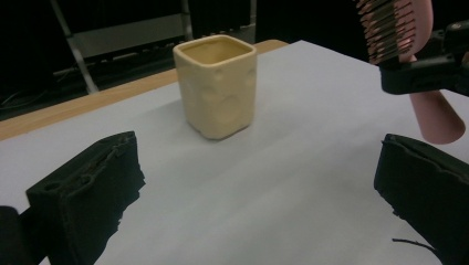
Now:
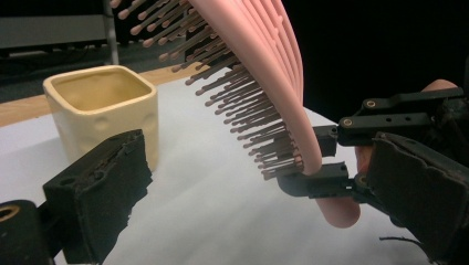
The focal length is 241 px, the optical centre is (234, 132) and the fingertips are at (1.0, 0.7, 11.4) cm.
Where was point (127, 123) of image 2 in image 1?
[236, 75]
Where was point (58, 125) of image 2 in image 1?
[182, 84]
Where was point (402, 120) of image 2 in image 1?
out of view
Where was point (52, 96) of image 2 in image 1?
[182, 57]
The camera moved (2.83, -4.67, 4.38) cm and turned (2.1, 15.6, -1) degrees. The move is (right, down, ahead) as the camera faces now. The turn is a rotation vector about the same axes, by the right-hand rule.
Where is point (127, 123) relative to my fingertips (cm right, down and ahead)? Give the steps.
Same point in image 1: (236, 75)
Lens distortion: small
With the camera's turn undone = (236, 75) rotated by (-2.1, -15.6, 1) degrees = (170, 82)
Parallax in x = 170 − 127 = 43 px
Pixels from centre = 170 − 234 = -64 px
Depth = (focal length × move right − pixels from centre × move ahead) ÷ parallax = (241 × 2.83 − (-64) × 4.38) ÷ 43 = (682.03 − (-280.32)) ÷ 43 = 962.35 ÷ 43 = 22.4 cm
Right of the camera = (x − centre x) × depth ÷ focal length = (127 − 234) × 22.4 ÷ 241 = -9.9 cm
Down from the camera = (y − centre y) × depth ÷ focal length = (123 − 132) × 22.4 ÷ 241 = -0.8 cm
From the fingertips = (right, down, depth) − fingertips = (-9.9, -0.8, 22.4) − (1.0, 0.7, 11.4) = (-10.9, -1.5, 11.0) cm
Between the fingers? no
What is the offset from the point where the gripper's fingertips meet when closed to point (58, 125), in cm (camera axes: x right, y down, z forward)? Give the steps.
Same point in image 1: (182, 84)
Lens distortion: small
With the camera's turn undone = (182, 84) rotated by (-2.1, -15.6, 1) degrees = (109, 87)
Parallax in x = 109 − 58 = 51 px
Pixels from centre = 109 − 234 = -125 px
Depth = (focal length × move right − pixels from centre × move ahead) ÷ parallax = (241 × 2.83 − (-125) × 4.38) ÷ 51 = (682.03 − (-547.5)) ÷ 51 = 1229.53 ÷ 51 = 24.1 cm
Right of the camera ≈ -17.8 cm
Down from the camera ≈ -0.8 cm
From the fingertips = (right, down, depth) − fingertips = (-17.8, -0.8, 24.1) − (1.0, 0.7, 11.4) = (-18.8, -1.5, 12.7) cm
Between the fingers? no
